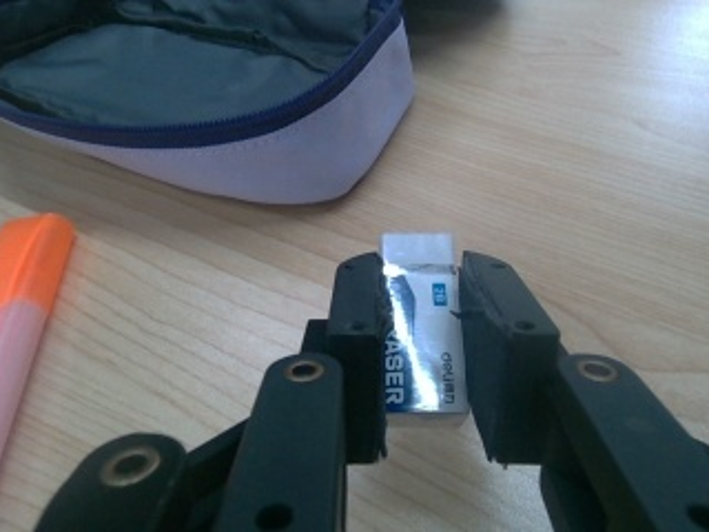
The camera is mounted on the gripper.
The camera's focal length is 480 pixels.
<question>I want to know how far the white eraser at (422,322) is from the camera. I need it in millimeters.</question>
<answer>96 mm</answer>
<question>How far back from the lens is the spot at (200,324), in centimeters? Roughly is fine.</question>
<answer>16 cm</answer>
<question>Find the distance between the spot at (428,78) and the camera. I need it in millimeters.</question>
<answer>227 mm</answer>
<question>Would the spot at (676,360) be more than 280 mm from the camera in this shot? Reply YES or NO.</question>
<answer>NO</answer>
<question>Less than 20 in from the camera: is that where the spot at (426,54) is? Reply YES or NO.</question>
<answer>YES</answer>
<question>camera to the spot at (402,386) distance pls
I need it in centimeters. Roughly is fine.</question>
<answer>9 cm</answer>
